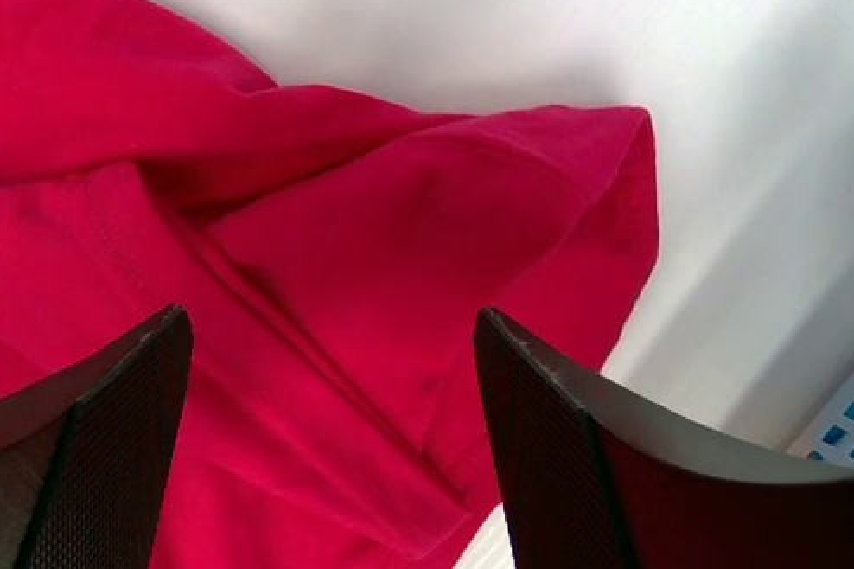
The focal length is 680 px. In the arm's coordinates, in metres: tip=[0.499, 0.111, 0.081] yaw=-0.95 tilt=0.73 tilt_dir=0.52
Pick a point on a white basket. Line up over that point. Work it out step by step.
White basket: at (847, 433)
Spot straight below the gripper: (316, 276)
Offset right in the image ≈ 0.162 m
Offset up in the image ≈ -0.048 m
Image right, in the arm's axes = (cos(yaw), sin(yaw)) = (cos(-0.95), sin(-0.95)) = (0.582, -0.813)
Image up, in the arm's axes = (-sin(yaw), cos(yaw)) = (0.813, 0.582)
Move = offset right * image right + offset up * image up = 0.162 * (0.582, -0.813) + (-0.048) * (0.813, 0.582) = (0.055, -0.160) m
New position = tip + move = (0.499, 0.111) + (0.055, -0.160) = (0.554, -0.049) m
Length of the move = sqrt(0.055^2 + (-0.160)^2) = 0.169 m
Lined up to begin with (within 0.02 m)? 0.169 >= 0.02, so no
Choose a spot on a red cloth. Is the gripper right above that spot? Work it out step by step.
Red cloth: at (33, 161)
Spot straight below the gripper: (316, 276)
Offset right in the image ≈ -0.079 m
Offset up in the image ≈ 0.032 m
Image right, in the arm's axes = (cos(yaw), sin(yaw)) = (cos(-0.95), sin(-0.95)) = (0.582, -0.813)
Image up, in the arm's axes = (-sin(yaw), cos(yaw)) = (0.813, 0.582)
Move = offset right * image right + offset up * image up = -0.079 * (0.582, -0.813) + 0.032 * (0.813, 0.582) = (-0.020, 0.083) m
New position = tip + move = (0.499, 0.111) + (-0.020, 0.083) = (0.479, 0.194) m
Length of the move = sqrt((-0.020)^2 + 0.083^2) = 0.085 m
Lined up (within 0.02 m)? 0.085 >= 0.02, so no
